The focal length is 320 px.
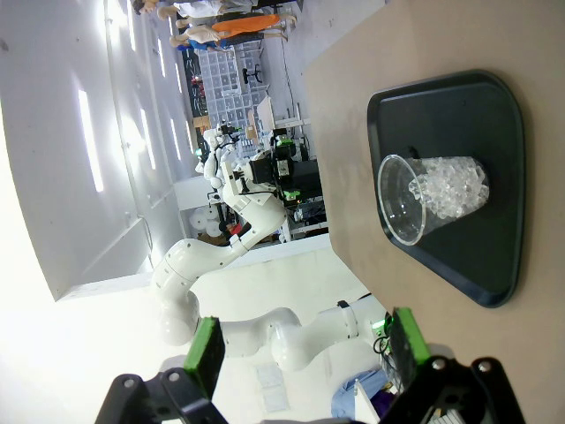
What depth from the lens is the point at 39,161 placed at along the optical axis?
79.93 inches

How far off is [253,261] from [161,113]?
4.970 m

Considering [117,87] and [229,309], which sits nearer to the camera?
[229,309]

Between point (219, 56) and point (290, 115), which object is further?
point (219, 56)

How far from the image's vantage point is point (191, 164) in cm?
683.4

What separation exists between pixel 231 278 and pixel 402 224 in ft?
5.586

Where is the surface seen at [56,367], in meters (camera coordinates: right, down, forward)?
(-1.939, 1.245, 2.001)

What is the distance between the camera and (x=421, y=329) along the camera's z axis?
51.5cm

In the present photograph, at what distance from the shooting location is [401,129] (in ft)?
1.475

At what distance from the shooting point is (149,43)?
534.2cm

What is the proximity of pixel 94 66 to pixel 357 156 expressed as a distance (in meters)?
3.890

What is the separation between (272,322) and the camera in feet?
2.980

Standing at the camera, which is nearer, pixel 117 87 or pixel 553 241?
pixel 553 241

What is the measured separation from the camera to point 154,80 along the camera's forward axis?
5412 millimetres

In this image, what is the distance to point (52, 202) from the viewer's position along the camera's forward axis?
2169 millimetres

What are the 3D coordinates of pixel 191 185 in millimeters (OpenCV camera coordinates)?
(-1709, -689, 5690)

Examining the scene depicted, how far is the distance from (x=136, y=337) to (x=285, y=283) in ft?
3.834
